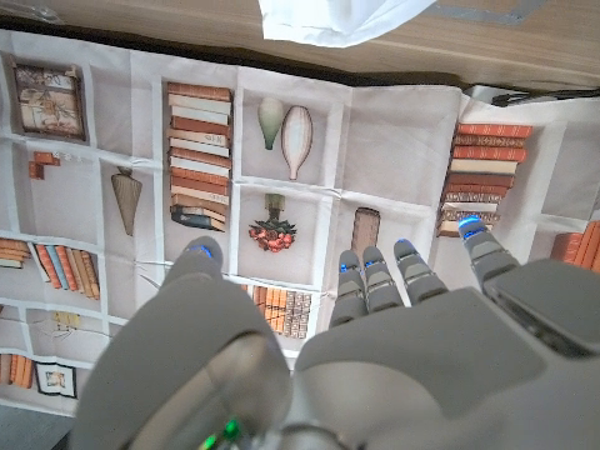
Which is nearer to us in this shot, the spot at pixel (230, 56) or the spot at pixel (59, 400)?
The spot at pixel (230, 56) is closest.

Camera-to-spot at pixel (170, 68) range (mm)?
The spot at pixel (170, 68) sits about 537 millimeters away.

distance from camera to the spot at pixel (338, 120) (mm)?
Estimated at 527 millimeters.

Can you measure the spot at pixel (59, 400) to the spot at pixel (338, 120) (mm)?
Roughly 957 millimeters in a straight line.

Report the depth value at the spot at pixel (378, 158). Give it in mm.
It's about 520 millimeters away.

I want to know how far the spot at pixel (170, 68) is from the spot at pixel (230, 56). Give it in mm.
It's about 113 millimeters.

